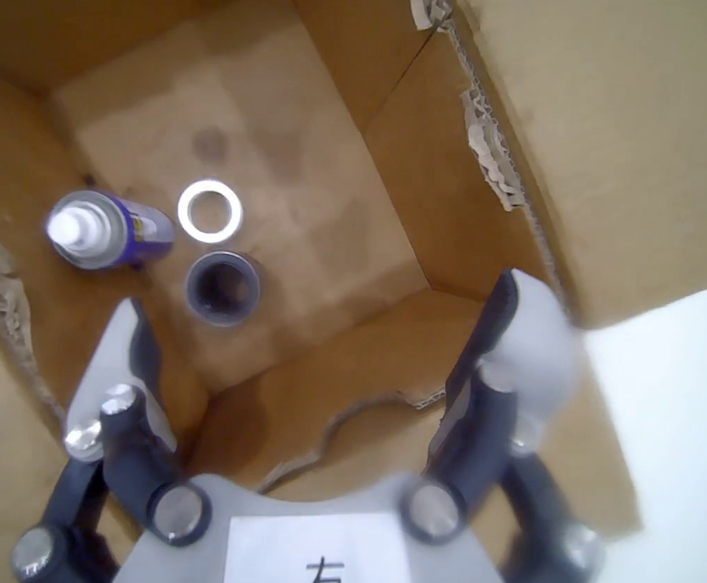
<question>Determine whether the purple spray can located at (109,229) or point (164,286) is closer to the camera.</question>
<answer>purple spray can located at (109,229)</answer>
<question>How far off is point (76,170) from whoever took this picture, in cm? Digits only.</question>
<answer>24.0</answer>
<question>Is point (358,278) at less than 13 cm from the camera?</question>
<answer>No</answer>
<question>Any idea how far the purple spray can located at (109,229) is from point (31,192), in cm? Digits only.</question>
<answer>6.1</answer>
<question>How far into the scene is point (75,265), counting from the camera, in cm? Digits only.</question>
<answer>18.0</answer>
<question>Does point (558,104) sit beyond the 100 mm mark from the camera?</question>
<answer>Yes</answer>
